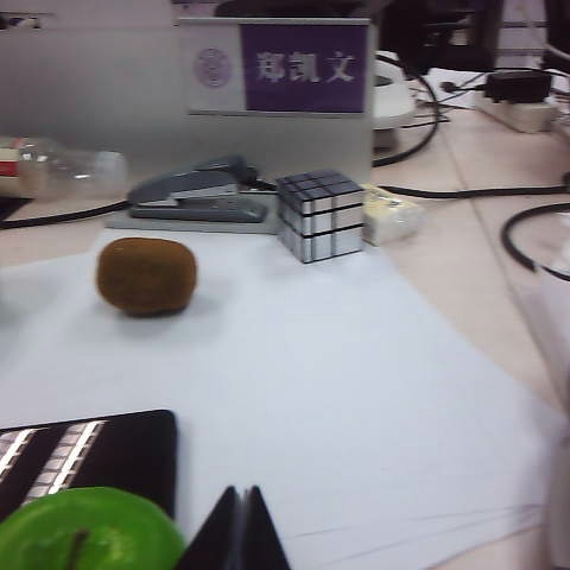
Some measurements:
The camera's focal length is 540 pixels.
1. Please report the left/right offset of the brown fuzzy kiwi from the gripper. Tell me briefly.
Roughly 4 inches left.
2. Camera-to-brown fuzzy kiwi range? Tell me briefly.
Approximately 14 inches.
